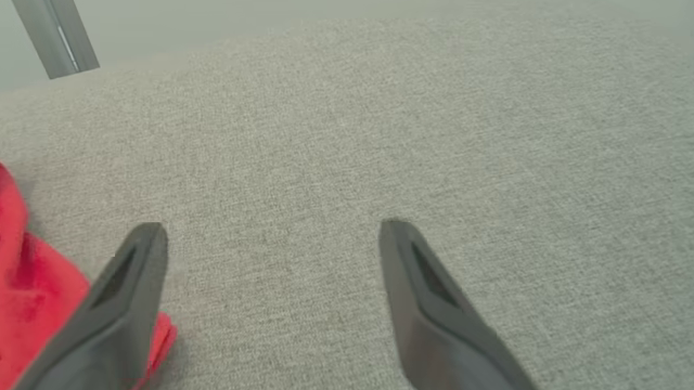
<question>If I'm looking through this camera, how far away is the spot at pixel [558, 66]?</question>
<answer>about 33.3 cm</answer>
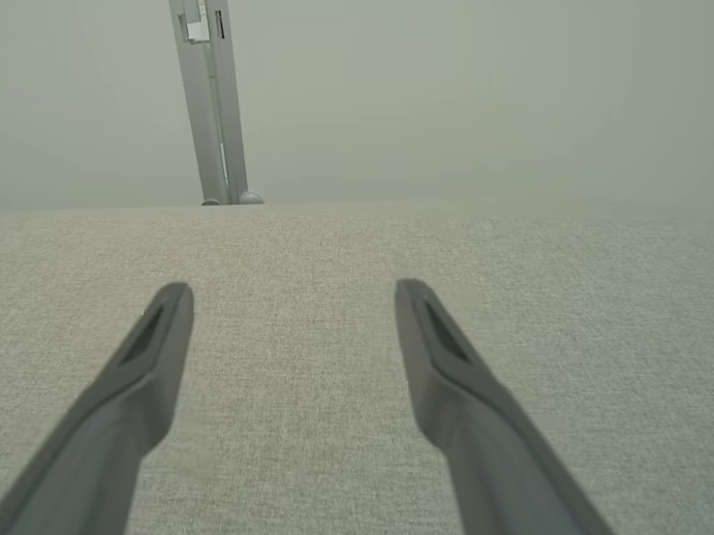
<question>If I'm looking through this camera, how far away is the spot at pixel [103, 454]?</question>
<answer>about 6.4 cm</answer>
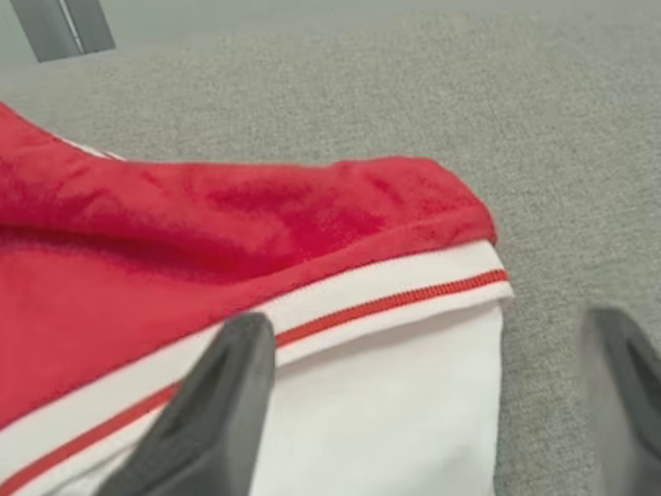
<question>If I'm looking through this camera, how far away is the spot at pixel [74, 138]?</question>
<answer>about 33.2 cm</answer>
